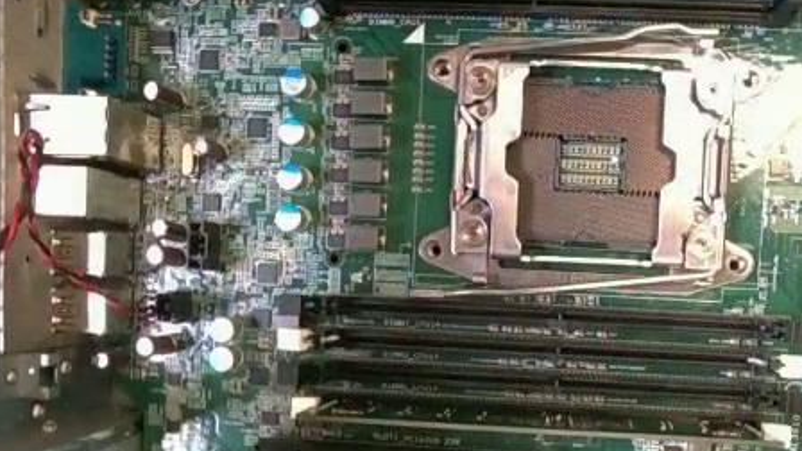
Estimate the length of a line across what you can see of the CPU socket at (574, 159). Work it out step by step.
True size ≈ 8.2 cm
Opposite edges: (455, 159), (727, 159)
Size in pixels = 727 − 455 = 272 px
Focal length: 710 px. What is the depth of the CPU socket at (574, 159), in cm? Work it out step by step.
Depth = focal length × true size / size in pixels = 710 × 8.2 / 272 = 21.4 cm
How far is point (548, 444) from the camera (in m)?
0.224
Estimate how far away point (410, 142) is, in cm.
22.1
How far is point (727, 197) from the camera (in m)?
0.215
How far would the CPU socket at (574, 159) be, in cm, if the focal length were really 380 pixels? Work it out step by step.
Depth = focal length × true size / size in pixels = 380 × 8.2 / 272 = 11.5 cm
